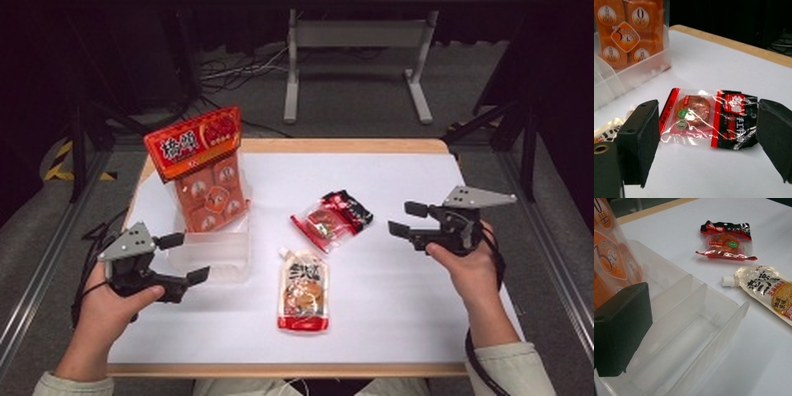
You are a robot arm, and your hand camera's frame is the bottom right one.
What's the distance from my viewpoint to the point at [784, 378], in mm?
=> 199
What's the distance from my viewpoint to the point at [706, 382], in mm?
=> 199
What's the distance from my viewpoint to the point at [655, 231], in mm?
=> 417
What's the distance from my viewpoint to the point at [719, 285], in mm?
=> 302
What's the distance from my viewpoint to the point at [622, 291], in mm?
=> 91
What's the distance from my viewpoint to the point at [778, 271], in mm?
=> 325
